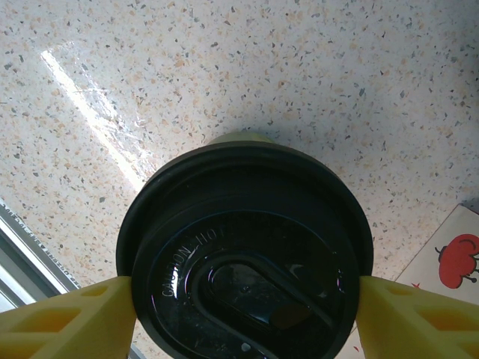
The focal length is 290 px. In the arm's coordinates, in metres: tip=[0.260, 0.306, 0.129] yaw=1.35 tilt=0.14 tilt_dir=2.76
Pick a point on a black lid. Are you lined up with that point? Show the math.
Black lid: at (245, 242)
Spot straight below the gripper: (244, 291)
Offset right in the picture: about 0.001 m
Offset up in the picture: about 0.020 m
Picture right, in the arm's axes = (cos(yaw), sin(yaw)) = (cos(1.35), sin(1.35)) = (0.219, 0.976)
Picture up, in the arm's axes = (-sin(yaw), cos(yaw)) = (-0.976, 0.219)
Move = offset right * picture right + offset up * picture up = 0.001 * (0.219, 0.976) + 0.020 * (-0.976, 0.219) = (-0.019, 0.005) m
Goal = tip + move = (0.260, 0.306) + (-0.019, 0.005) = (0.241, 0.311) m
Length of the move = sqrt((-0.019)^2 + 0.005^2) = 0.01965 m
Lined up (within 0.02 m)? 0.01965 < 0.02, so yes
